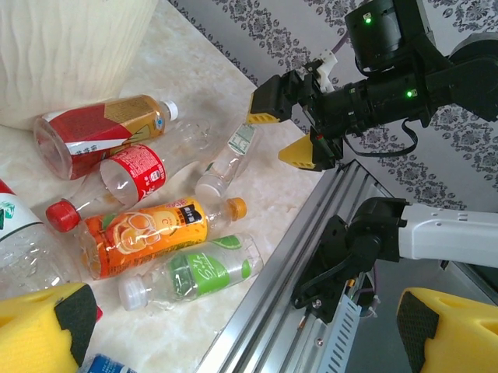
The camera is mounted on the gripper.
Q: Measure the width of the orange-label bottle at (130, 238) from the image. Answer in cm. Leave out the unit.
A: 5.3
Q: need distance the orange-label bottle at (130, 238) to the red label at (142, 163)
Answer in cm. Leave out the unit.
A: 9.3
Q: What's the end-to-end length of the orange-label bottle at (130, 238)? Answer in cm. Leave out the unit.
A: 11.9
